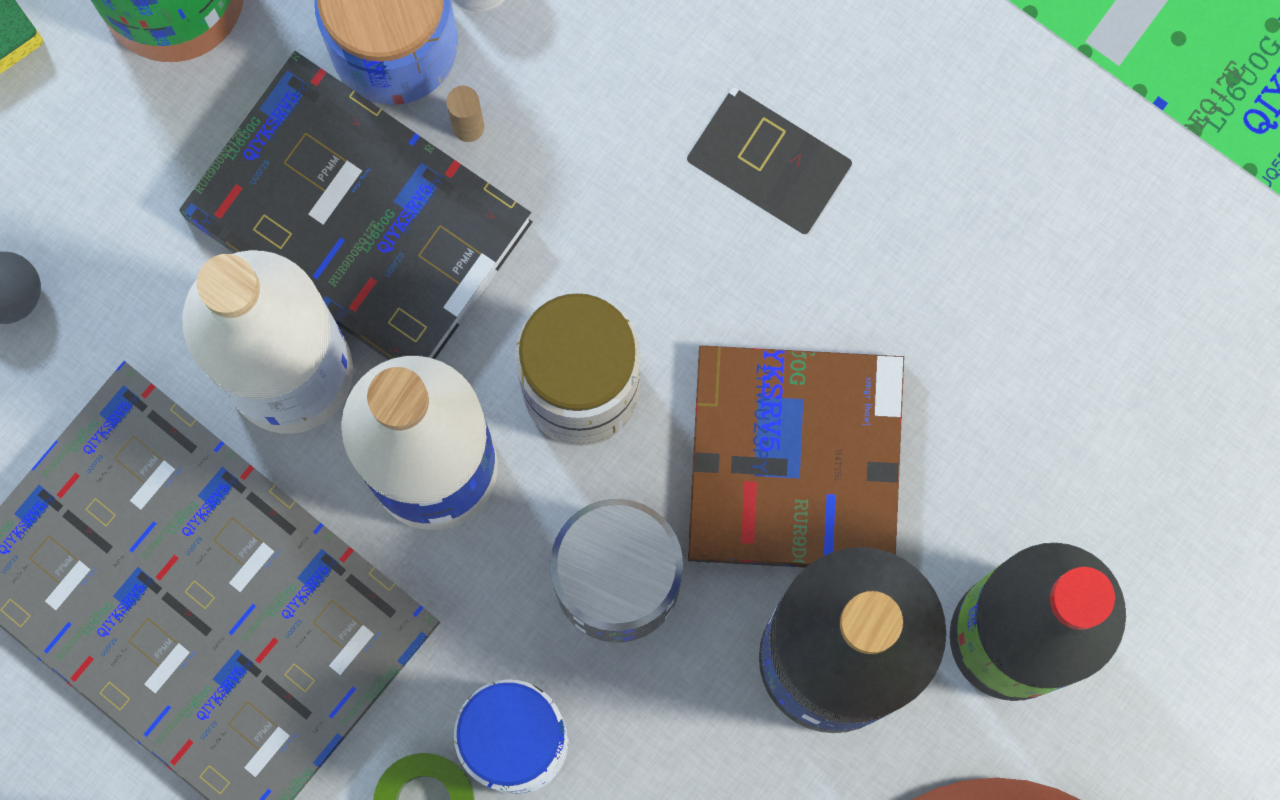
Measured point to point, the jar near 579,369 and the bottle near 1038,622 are 0.29m apart.
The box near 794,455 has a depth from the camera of 1.90m.
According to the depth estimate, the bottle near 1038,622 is 1.67m from the camera.
